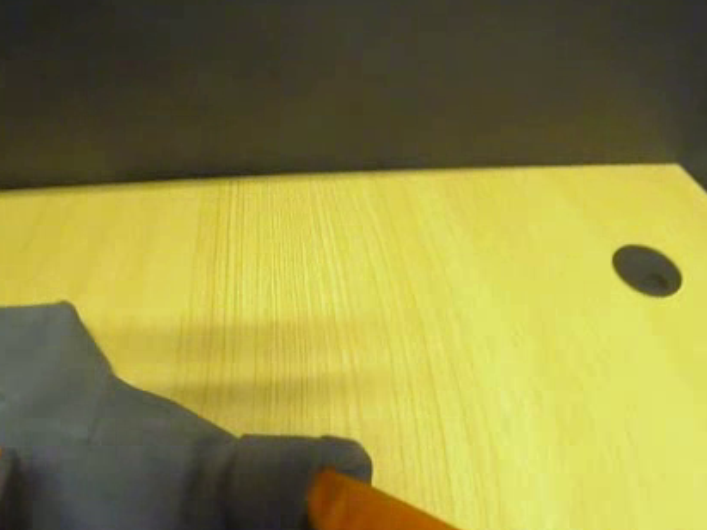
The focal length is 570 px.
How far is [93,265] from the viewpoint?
33.0cm

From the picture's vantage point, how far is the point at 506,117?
0.39m

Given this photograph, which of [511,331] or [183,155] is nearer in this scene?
[511,331]

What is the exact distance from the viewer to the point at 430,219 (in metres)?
0.39

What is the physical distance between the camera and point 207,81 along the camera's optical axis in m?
0.32

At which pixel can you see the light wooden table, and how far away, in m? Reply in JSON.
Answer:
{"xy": [479, 314], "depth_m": 0.320}

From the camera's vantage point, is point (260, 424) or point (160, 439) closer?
point (160, 439)

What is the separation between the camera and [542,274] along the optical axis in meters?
0.35

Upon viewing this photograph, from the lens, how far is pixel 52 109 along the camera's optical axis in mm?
312

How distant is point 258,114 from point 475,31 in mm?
158

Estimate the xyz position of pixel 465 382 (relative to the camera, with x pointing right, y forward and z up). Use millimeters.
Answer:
(62, 282, -67)

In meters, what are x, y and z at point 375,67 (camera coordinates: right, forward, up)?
(0.022, 0.332, 0.136)

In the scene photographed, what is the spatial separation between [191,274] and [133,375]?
0.293ft

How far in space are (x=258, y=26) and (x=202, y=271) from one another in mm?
171

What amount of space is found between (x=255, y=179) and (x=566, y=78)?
0.25 metres

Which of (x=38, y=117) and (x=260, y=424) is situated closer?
(x=260, y=424)

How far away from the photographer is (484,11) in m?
0.30

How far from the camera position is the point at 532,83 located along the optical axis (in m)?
0.36
